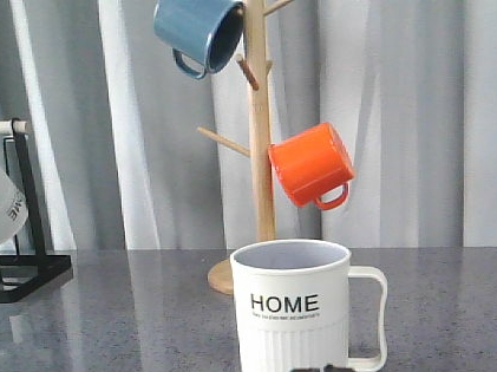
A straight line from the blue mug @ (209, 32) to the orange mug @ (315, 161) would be 16 centimetres long.
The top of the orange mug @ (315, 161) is 16 centimetres above the table.
